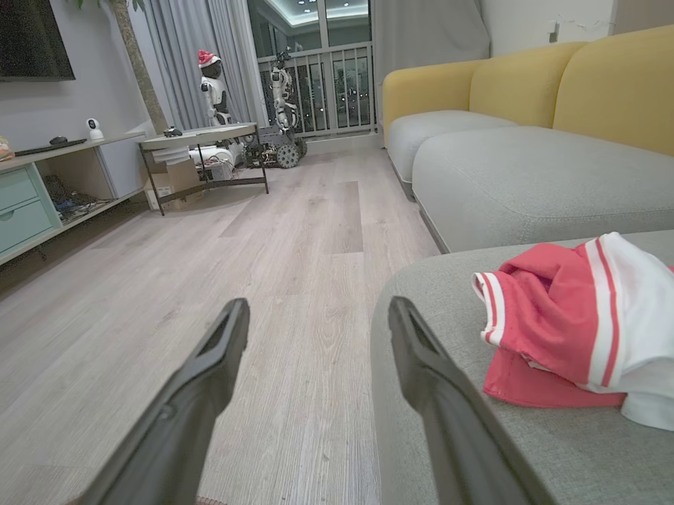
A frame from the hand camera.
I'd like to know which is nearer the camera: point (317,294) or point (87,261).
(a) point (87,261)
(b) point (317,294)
(b)
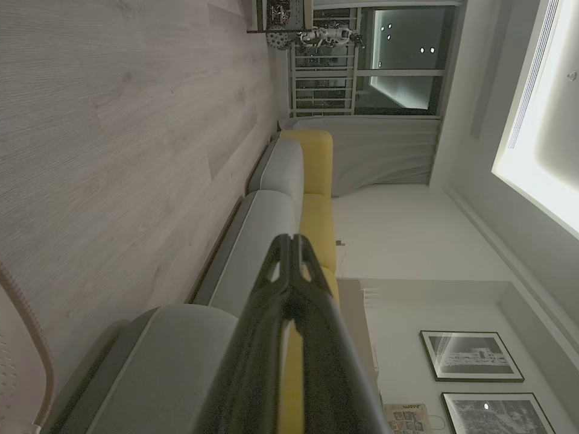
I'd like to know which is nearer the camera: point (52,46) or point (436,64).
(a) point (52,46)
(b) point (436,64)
(a)
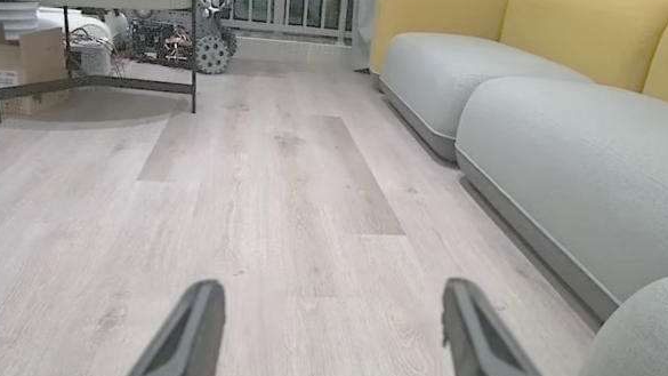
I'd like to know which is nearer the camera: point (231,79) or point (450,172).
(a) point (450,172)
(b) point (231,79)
(a)
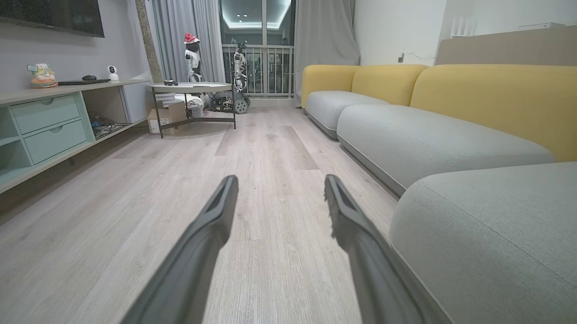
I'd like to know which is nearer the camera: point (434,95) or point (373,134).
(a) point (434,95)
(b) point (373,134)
(b)
